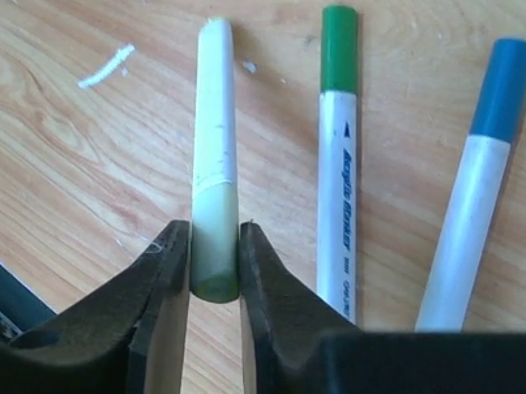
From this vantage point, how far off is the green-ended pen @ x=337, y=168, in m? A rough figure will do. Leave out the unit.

0.19

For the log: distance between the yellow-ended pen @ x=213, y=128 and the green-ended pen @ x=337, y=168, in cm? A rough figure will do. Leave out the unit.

4

